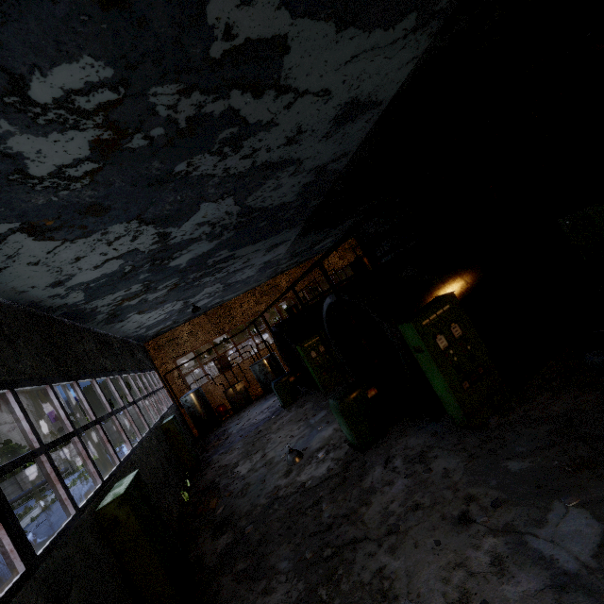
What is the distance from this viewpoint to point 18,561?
348 cm

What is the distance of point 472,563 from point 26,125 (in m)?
7.18

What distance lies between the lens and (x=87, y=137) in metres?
3.76

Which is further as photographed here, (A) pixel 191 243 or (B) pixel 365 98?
(A) pixel 191 243

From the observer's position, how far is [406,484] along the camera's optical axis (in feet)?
18.1

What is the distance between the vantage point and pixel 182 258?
9234 millimetres

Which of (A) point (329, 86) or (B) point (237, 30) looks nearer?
(B) point (237, 30)

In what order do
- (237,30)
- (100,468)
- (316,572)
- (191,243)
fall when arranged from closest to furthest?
1. (237,30)
2. (316,572)
3. (191,243)
4. (100,468)

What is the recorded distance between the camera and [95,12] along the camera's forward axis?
2674mm

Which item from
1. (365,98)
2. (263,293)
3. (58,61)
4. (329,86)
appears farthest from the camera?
(263,293)

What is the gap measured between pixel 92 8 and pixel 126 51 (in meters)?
0.46

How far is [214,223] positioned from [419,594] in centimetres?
814

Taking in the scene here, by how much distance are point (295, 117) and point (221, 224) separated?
370cm

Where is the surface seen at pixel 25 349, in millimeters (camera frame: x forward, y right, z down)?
(5891, -5384, 930)

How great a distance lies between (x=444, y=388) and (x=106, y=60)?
7.03m

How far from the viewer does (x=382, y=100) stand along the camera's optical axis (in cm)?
681

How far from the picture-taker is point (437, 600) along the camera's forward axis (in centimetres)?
352

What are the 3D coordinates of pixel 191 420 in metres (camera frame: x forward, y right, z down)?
(18.73, -6.88, 7.35)

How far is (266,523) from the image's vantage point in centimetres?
671

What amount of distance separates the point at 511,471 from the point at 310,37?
6948mm

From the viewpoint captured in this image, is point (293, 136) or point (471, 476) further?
point (293, 136)

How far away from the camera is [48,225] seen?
4824mm

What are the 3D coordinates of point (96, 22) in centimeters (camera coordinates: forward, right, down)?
(274, -186, -254)
